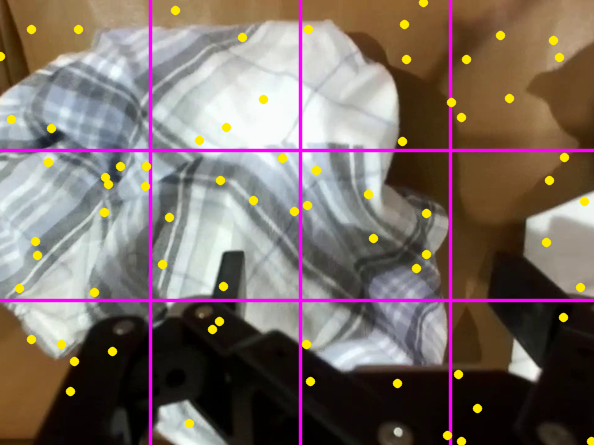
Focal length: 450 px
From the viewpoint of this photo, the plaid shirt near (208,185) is 19cm away.
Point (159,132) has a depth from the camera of 19cm.
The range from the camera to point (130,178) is 20cm.
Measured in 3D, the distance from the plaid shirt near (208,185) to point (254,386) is 12cm.
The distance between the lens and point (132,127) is 20cm.
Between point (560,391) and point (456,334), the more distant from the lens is point (456,334).
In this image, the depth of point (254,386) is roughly 9cm.
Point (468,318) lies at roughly 31cm from the camera.
